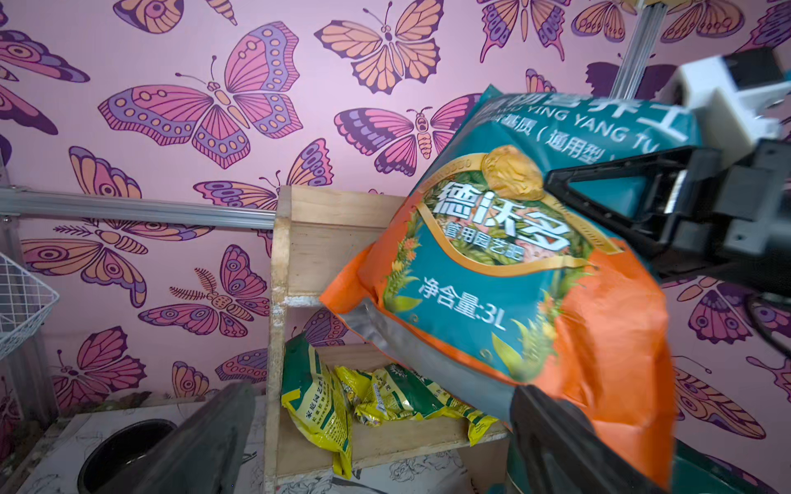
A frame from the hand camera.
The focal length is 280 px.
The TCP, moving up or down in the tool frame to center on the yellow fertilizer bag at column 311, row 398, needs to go 18.6 cm down.
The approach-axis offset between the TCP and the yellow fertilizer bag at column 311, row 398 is 13.2 cm.
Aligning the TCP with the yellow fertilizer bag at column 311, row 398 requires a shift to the left.
